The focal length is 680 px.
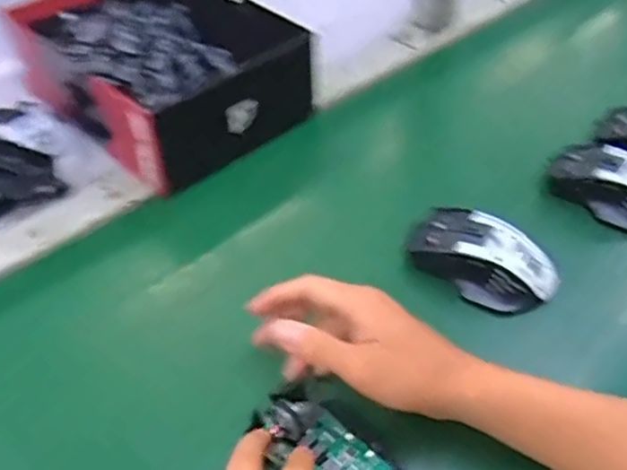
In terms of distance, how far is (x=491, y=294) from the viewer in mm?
504

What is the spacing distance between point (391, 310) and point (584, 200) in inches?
10.09

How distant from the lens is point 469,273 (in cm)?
50.7

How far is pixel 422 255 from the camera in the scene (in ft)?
1.715

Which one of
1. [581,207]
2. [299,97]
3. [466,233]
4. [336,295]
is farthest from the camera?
[299,97]

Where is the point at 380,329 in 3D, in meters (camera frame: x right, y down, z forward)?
(0.040, 0.057, 0.403)

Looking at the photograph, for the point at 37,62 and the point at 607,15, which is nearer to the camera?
the point at 37,62

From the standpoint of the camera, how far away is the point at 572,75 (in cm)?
145.8

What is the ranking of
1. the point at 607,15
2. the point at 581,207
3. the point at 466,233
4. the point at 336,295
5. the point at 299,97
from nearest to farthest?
1. the point at 336,295
2. the point at 466,233
3. the point at 581,207
4. the point at 299,97
5. the point at 607,15

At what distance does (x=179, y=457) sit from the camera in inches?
24.83

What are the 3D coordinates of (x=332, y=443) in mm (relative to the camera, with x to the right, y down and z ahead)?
(12, 130, 422)

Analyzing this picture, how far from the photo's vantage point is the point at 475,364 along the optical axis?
410mm

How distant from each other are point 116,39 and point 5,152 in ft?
0.600

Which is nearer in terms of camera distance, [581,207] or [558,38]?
[581,207]

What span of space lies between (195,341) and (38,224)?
186 millimetres

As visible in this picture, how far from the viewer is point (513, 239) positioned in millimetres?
511

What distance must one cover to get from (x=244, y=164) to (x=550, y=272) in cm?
31.0

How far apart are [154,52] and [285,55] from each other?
167 millimetres

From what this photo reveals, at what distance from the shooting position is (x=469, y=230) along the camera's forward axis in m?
0.519

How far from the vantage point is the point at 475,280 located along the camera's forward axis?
50.6cm

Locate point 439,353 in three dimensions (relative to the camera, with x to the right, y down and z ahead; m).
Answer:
(0.076, 0.072, 0.403)

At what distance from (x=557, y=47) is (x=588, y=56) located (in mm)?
72
